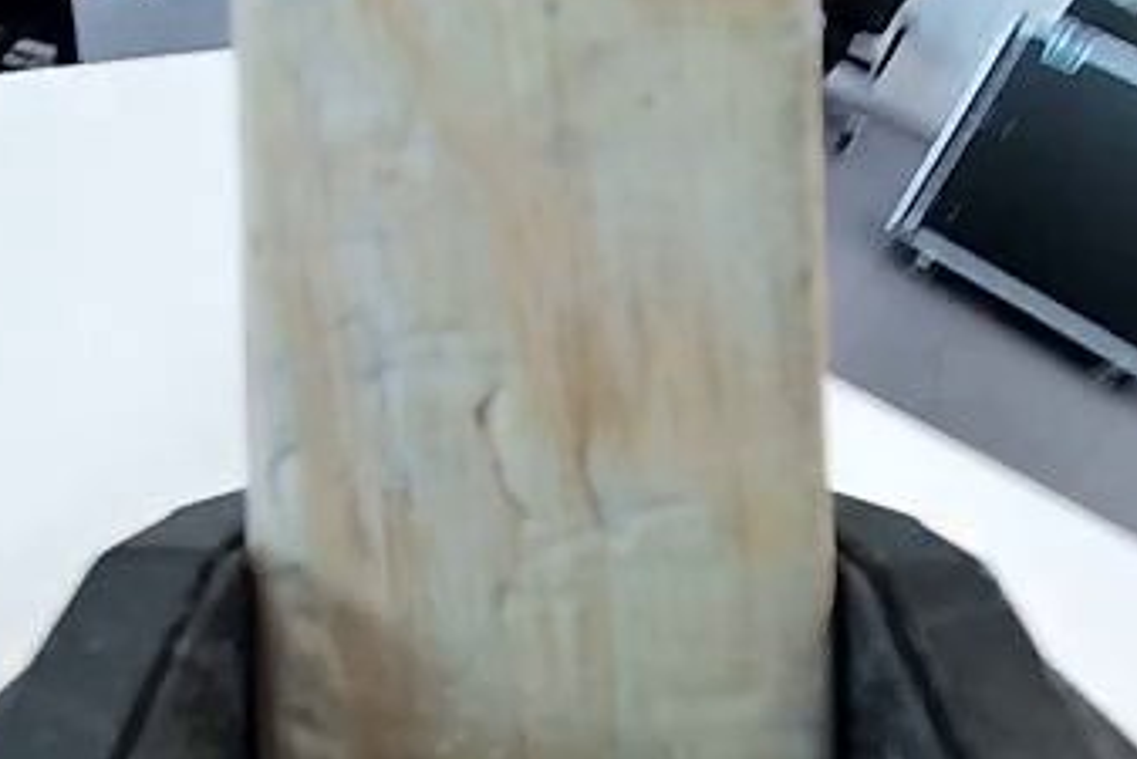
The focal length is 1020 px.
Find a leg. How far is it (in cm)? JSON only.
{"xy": [541, 366], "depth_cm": 7.1}
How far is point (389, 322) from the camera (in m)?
0.071
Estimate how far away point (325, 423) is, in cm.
7.2
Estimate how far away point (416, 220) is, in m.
0.071
